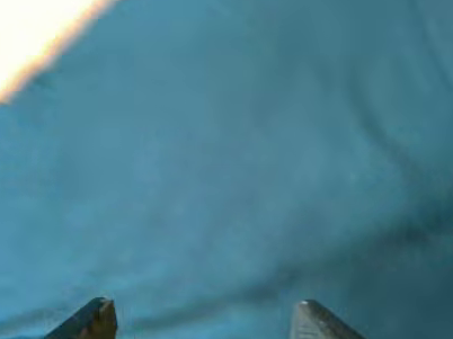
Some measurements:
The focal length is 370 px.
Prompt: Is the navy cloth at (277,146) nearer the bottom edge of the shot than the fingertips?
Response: no

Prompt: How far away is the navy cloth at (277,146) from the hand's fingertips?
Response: approximately 11.1cm

